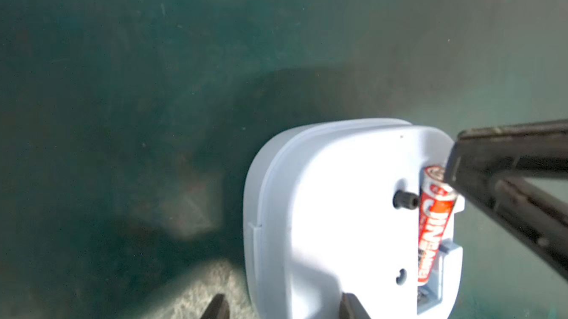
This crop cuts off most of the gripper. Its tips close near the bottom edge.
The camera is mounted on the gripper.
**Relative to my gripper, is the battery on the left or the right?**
right

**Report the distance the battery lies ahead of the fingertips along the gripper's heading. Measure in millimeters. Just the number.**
24

